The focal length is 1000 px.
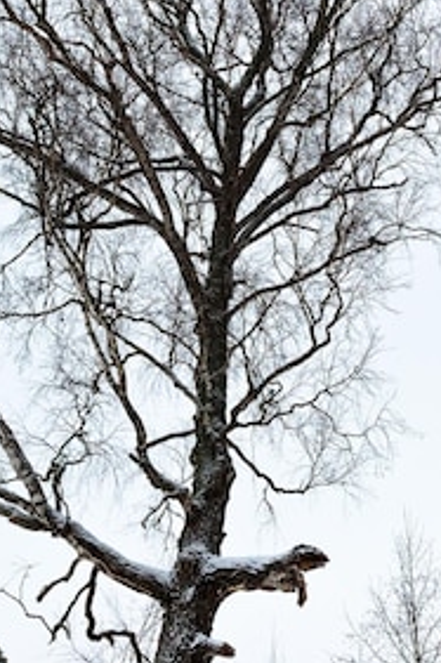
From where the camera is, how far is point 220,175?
10.2 metres

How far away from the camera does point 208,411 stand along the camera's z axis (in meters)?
8.91

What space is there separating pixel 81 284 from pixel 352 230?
3.02 meters

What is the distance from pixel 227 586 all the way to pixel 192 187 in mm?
4135

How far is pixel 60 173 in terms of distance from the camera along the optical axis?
9.63 metres

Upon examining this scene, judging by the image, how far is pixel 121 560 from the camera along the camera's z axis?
8581mm

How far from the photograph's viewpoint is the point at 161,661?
26.4 ft

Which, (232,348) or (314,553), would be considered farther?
(232,348)

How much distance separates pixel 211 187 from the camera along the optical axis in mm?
10020

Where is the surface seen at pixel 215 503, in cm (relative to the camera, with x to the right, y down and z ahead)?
(-3, 143, 865)

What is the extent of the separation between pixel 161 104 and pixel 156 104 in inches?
2.0

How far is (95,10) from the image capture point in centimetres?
980

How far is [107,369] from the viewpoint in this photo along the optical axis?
8467mm

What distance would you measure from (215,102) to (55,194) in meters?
2.08

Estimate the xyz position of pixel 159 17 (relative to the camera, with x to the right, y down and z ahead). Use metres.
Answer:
(-0.64, -3.26, 10.21)

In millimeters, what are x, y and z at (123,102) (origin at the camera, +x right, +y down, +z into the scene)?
(-959, -2274, 9839)

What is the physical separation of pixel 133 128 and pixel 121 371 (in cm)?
247

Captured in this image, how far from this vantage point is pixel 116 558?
28.1 ft

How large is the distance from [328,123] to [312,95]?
0.42 meters

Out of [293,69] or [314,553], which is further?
[293,69]
